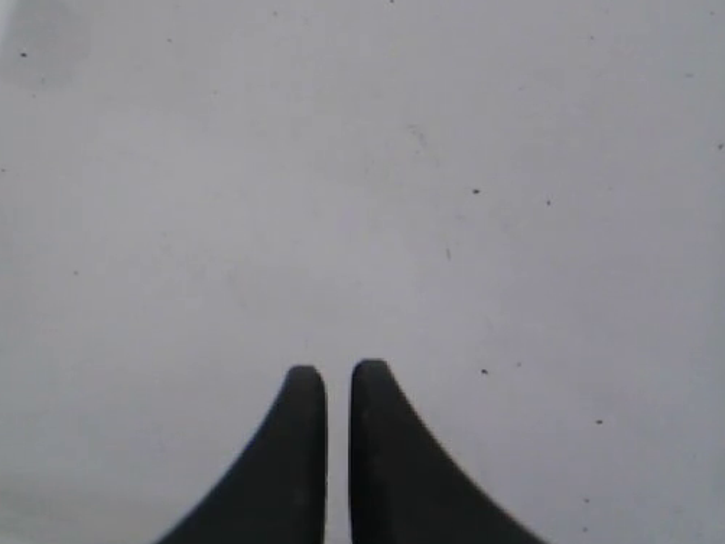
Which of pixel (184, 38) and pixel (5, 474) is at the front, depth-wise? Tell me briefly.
Going with pixel (5, 474).

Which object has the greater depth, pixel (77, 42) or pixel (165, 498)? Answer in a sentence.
Pixel (77, 42) is further.

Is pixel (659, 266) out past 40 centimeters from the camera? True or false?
False.

